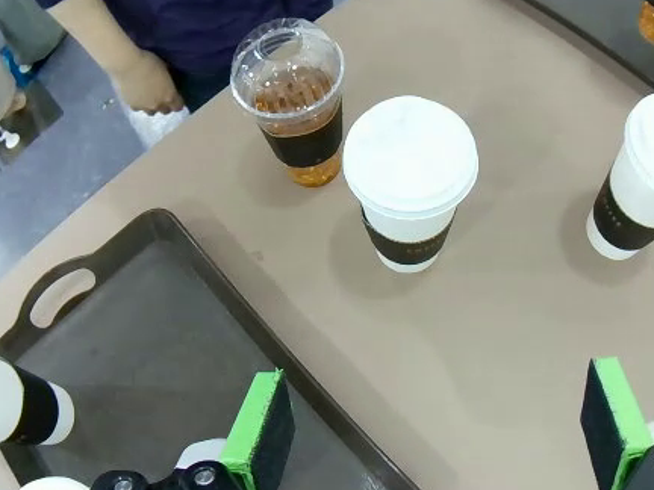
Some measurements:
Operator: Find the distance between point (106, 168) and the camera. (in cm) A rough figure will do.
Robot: 165
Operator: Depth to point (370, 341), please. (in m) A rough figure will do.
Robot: 0.48
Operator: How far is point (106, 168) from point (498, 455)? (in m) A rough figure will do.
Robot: 1.55
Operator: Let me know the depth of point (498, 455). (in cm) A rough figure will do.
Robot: 42
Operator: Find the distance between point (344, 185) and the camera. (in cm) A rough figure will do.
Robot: 54
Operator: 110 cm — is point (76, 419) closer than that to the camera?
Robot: yes
